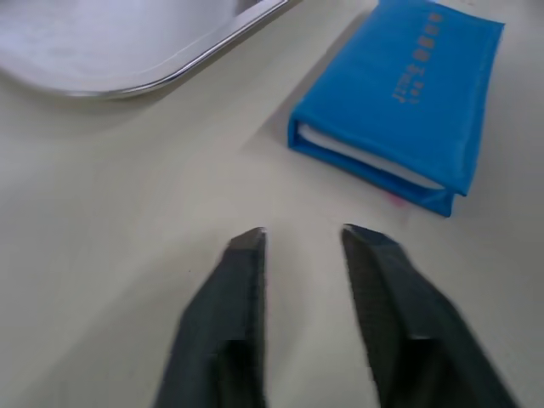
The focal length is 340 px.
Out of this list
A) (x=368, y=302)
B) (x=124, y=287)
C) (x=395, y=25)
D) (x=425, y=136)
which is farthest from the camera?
(x=395, y=25)

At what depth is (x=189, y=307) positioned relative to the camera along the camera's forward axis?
2.60 inches

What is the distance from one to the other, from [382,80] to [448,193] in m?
0.067

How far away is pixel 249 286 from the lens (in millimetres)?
67

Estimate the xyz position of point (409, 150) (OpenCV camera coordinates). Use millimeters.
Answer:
(59, -23, 145)

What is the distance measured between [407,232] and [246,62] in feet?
0.457

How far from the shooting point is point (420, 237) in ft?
0.504

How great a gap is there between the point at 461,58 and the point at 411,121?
75 mm

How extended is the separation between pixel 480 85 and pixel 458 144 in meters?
0.058

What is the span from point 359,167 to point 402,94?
45 millimetres

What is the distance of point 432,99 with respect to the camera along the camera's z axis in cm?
16.7

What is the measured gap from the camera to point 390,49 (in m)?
0.191

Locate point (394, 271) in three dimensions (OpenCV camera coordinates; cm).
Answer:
(2.6, 1.4, 7.0)

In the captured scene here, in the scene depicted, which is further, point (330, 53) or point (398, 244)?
point (330, 53)

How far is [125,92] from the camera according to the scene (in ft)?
0.502

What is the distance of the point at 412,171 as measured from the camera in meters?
0.141

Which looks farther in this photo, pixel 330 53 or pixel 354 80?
pixel 330 53

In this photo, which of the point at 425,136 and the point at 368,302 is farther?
the point at 425,136

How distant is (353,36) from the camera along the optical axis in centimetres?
19.9

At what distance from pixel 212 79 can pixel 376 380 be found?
175 millimetres

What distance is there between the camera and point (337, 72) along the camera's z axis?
17.2 cm

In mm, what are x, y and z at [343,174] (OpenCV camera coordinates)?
(36, -14, 168)

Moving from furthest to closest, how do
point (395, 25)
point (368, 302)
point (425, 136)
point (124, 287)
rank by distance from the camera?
point (395, 25) > point (425, 136) > point (124, 287) > point (368, 302)
